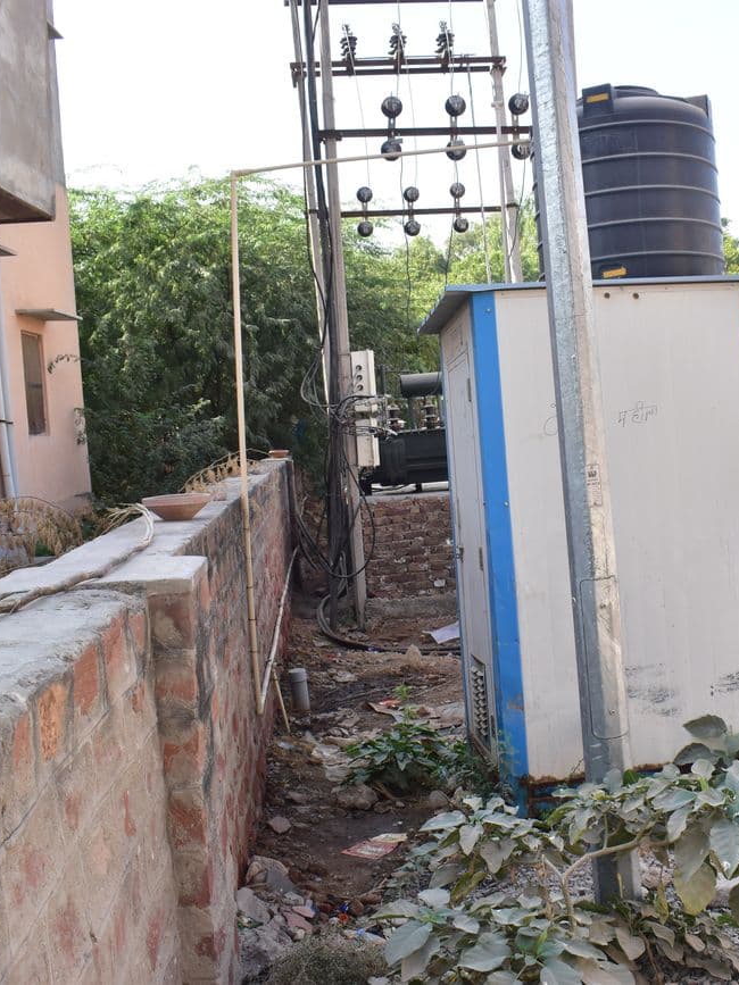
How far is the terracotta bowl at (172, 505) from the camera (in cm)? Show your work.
Endpoints: (141, 502), (211, 496)
Physical size: about 31.0 cm
Size in pixels = sqrt((211 - 141)^2 + (502 - 496)^2) = 70 px
Focal length: about 1110 px
Depth = focal length * physical size / size in pixels = 1110 * 31.0 / 70 = 491.6 cm
